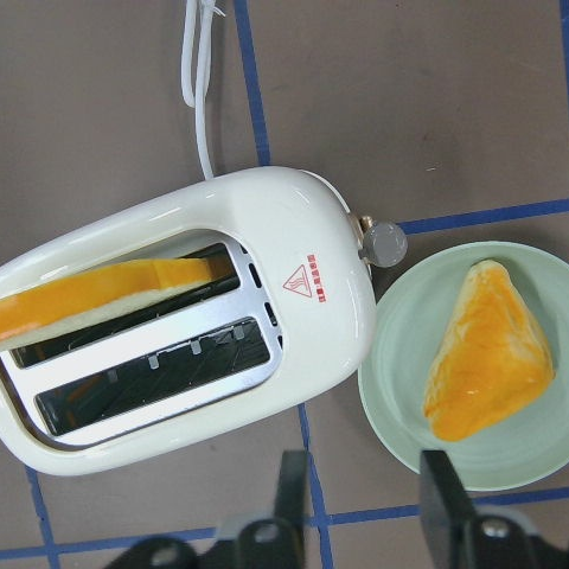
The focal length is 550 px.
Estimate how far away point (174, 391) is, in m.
0.30
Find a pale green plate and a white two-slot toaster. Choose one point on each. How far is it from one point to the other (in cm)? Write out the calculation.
Pale green plate: at (518, 451), depth ≈ 44.7 cm
White two-slot toaster: at (145, 384), depth ≈ 31.6 cm
Gap in the image plane ≈ 27.2 cm
Depth gap = 44.7 - 31.6 = 13.1 cm
Distance = √(gap in the image plane² + depth gap²) = √(27.2² + 13.1²) = 30.2 cm
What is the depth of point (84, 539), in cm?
49.0
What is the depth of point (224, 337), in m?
0.30
